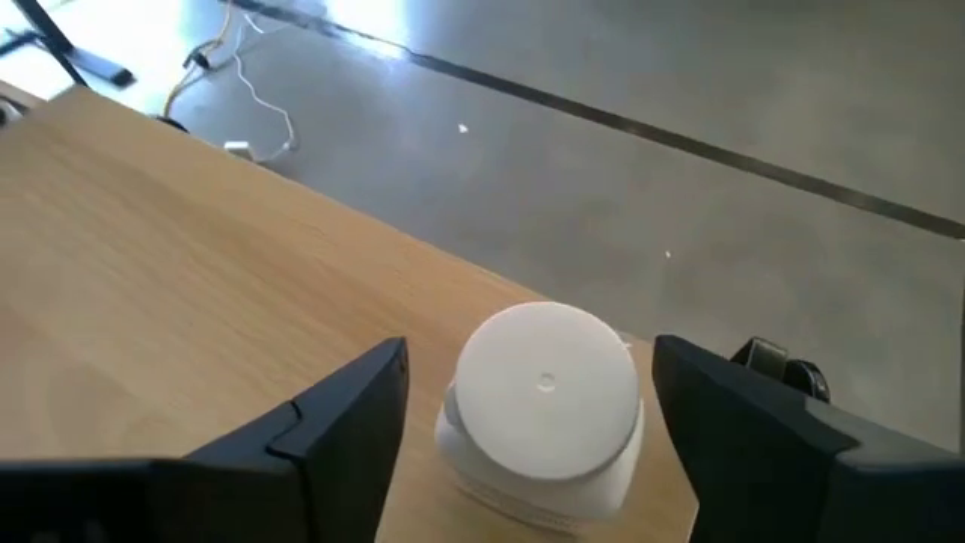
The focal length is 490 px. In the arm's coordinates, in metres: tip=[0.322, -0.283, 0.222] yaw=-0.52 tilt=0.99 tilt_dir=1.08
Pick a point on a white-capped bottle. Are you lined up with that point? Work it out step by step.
White-capped bottle: at (545, 395)
Going straight down, the gripper lands at: (539, 353)
Error right in the picture ≈ 0.000 m
Error up in the picture ≈ -0.012 m
Picture right, in the arm's axes = (cos(yaw), sin(yaw)) = (cos(-0.52), sin(-0.52)) = (0.868, -0.497)
Picture up, in the arm's axes = (-sin(yaw), cos(yaw)) = (0.497, 0.868)
Move = error right × picture right + error up × picture up = 0.000 × (0.868, -0.497) + (-0.012) × (0.497, 0.868) = (-0.006, -0.010) m
Target = tip + move = (0.322, -0.283) + (-0.006, -0.010) = (0.316, -0.293) m
Distance to move = √((-0.006)² + (-0.010)²) = 0.012 m
Lined up (within 0.02 m)? 0.012 < 0.02, so yes
